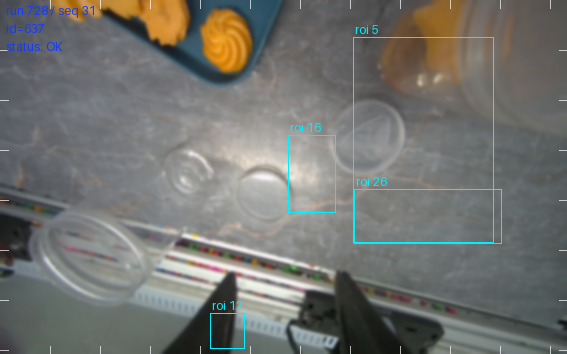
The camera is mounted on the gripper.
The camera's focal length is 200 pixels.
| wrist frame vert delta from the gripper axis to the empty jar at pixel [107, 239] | 0.2 cm up. |
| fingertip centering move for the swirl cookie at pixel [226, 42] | 4.7 cm to the left; 10.3 cm up. |
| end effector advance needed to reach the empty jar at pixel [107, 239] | 2.5 cm. |
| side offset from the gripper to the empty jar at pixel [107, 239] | 10.5 cm to the left. |
